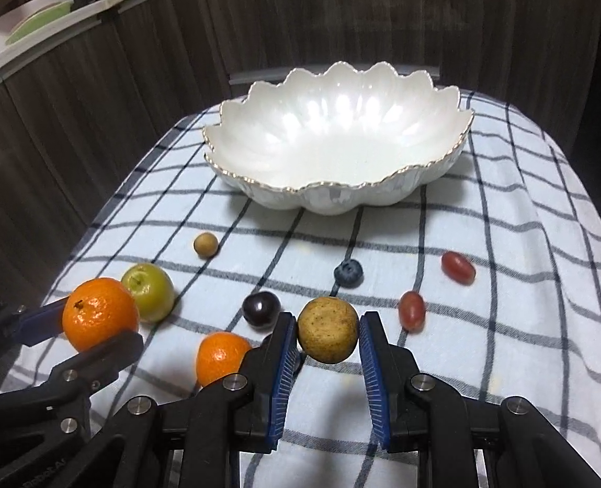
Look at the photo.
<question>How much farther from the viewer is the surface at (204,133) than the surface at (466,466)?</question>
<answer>10.7 inches</answer>
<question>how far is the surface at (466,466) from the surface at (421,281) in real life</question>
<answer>7.7 inches</answer>
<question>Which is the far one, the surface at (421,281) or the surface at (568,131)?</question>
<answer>The surface at (568,131)</answer>
